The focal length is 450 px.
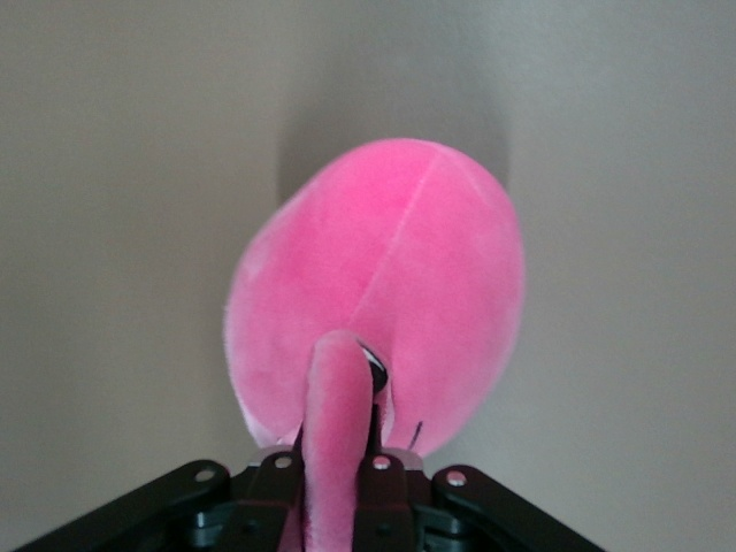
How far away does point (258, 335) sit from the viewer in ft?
0.756

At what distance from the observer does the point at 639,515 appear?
334 mm

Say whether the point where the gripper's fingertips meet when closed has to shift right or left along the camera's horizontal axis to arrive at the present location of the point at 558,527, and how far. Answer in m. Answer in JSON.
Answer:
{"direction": "right", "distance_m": 0.050}

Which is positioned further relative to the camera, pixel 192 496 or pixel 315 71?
pixel 315 71

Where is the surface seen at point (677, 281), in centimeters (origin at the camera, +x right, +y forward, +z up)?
(19.3, 27.8, 0.0)

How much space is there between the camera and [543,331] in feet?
1.006

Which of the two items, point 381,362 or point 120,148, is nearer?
point 381,362

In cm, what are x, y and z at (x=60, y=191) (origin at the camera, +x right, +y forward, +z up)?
(-24.7, 35.1, 7.1)

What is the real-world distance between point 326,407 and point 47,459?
0.482m

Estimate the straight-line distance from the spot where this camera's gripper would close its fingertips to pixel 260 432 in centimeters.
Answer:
8.1

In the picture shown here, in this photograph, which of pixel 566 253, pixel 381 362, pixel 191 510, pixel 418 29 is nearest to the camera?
pixel 191 510

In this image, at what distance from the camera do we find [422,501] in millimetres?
110

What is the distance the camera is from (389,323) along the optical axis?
0.748 ft

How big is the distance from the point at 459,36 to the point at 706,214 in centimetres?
18.1

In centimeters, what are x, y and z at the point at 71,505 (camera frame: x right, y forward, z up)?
(-31.9, 47.1, -23.9)

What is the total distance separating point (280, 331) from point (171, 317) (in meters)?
0.187

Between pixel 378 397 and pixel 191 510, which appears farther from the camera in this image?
pixel 378 397

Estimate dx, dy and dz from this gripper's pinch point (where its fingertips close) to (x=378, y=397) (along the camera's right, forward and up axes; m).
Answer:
(0.013, 0.009, 0.017)

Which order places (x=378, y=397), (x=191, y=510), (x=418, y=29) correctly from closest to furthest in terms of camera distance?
(x=191, y=510) < (x=378, y=397) < (x=418, y=29)

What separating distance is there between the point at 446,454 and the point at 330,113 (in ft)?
0.888

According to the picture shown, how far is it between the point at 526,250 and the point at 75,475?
490 mm

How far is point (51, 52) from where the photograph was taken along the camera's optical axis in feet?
1.040

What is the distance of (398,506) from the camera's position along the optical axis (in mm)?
96

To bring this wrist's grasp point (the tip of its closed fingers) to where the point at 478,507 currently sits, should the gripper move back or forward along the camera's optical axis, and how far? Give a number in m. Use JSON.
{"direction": "back", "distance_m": 0.064}

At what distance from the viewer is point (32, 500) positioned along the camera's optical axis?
0.481 meters

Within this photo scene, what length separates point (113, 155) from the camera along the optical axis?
33.3 cm

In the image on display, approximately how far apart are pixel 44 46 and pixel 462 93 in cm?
29.8
